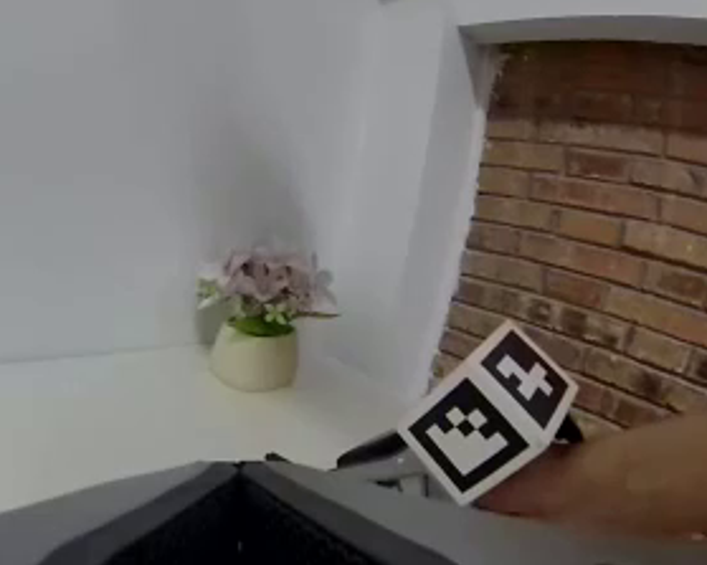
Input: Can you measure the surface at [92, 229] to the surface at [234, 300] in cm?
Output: About 21.0 cm
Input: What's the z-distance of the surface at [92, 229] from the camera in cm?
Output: About 40.0 cm
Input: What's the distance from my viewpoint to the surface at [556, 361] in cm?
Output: About 75.3 cm
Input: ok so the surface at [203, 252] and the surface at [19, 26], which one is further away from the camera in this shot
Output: The surface at [203, 252]
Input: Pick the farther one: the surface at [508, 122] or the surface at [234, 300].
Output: The surface at [508, 122]
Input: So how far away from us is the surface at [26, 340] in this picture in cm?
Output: About 35.7 cm
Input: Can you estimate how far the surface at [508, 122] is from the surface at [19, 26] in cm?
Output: About 89.5 cm
